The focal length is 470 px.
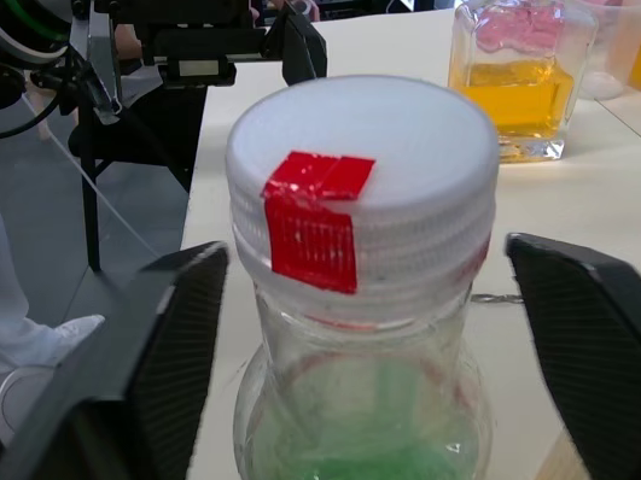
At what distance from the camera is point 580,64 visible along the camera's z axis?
337 millimetres

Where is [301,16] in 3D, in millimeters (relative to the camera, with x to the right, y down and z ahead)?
(-9, -100, 206)

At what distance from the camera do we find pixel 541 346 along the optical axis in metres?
0.090

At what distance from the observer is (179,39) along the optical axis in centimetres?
21.6

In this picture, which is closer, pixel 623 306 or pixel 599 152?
pixel 623 306

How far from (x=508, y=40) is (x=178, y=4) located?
23.8cm

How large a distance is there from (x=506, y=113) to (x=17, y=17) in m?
0.345

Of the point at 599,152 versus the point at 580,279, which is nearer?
the point at 580,279

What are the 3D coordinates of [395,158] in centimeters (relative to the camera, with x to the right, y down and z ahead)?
(1.0, -1.1, 6.5)

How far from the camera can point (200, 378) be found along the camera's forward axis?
0.080 metres

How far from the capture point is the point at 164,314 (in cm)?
6.8

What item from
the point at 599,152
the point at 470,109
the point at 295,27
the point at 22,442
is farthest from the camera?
the point at 599,152

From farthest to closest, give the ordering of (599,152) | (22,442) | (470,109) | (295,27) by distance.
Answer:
(599,152)
(295,27)
(470,109)
(22,442)

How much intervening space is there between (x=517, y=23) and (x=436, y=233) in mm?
330

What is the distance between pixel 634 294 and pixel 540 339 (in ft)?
0.084

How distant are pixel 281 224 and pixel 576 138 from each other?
43.0 centimetres

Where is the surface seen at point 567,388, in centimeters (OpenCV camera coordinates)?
(4.2, 2.5, 8.1)

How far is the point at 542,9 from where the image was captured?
1.048ft

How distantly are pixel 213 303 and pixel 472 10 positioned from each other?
0.339 meters

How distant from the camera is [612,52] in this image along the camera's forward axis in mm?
427

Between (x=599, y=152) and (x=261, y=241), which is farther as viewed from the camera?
(x=599, y=152)

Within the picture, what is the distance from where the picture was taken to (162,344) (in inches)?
2.57

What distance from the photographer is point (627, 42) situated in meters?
0.421
